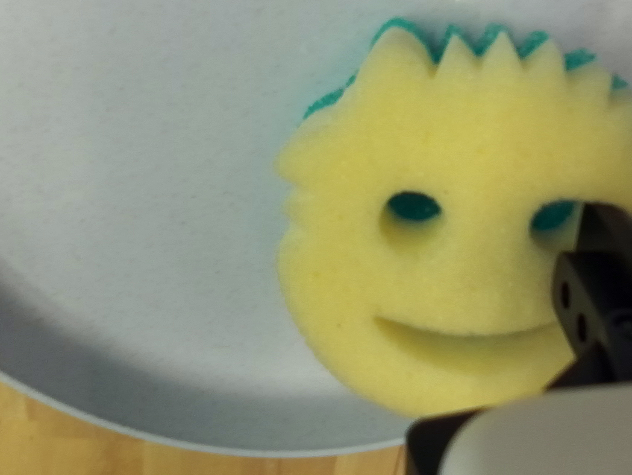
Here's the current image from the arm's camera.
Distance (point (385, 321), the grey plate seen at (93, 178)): 9 cm.
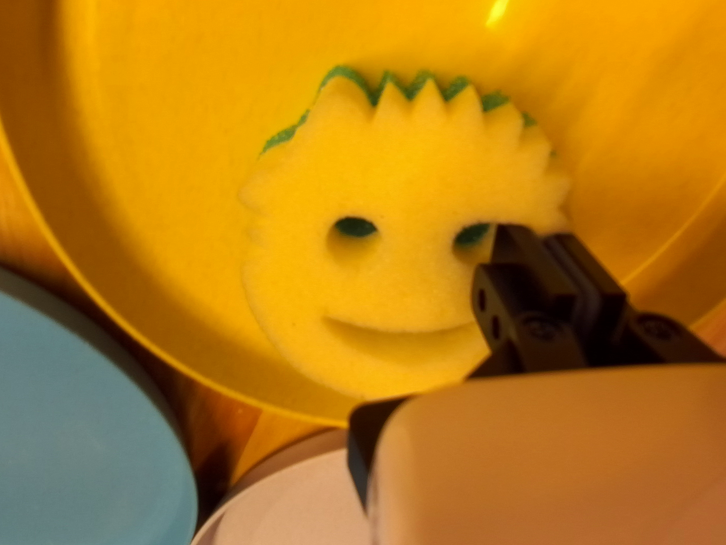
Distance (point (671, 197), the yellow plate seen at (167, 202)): 17 cm.
